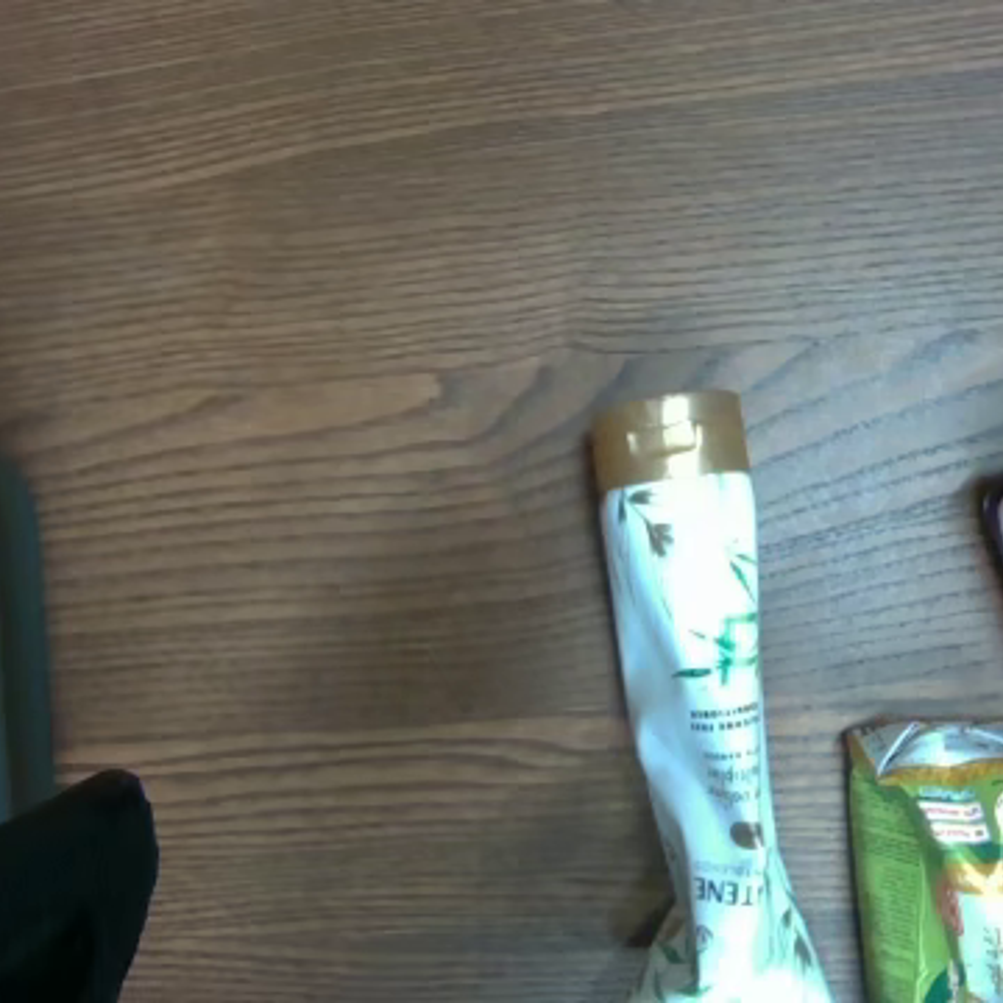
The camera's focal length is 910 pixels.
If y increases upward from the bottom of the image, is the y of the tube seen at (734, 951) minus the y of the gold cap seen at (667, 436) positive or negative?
negative
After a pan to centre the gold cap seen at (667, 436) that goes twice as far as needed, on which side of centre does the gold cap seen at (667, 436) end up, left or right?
left
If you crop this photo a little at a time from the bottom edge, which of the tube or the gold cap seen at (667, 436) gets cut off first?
the tube
